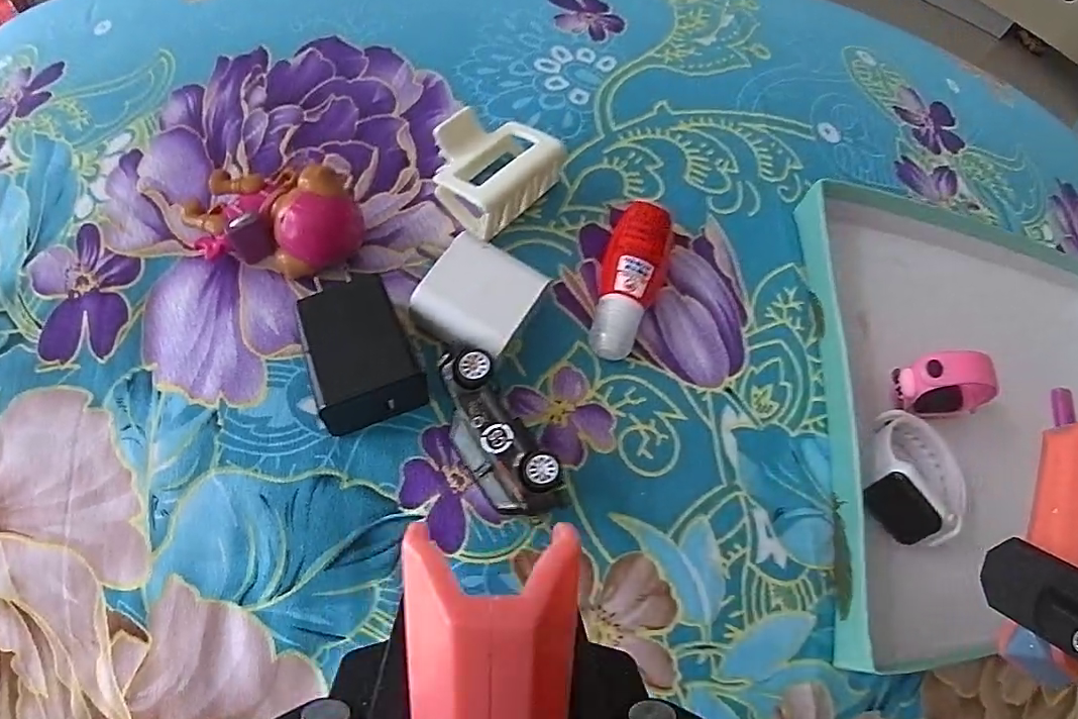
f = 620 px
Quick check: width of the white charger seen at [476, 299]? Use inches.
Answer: 1.7 in
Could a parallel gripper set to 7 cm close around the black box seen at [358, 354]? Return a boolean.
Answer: true
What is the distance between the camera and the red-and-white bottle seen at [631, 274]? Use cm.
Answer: 24.7 cm
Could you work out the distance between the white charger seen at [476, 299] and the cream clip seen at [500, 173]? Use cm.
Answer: 5.9 cm
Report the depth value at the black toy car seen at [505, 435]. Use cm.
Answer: 21.4 cm
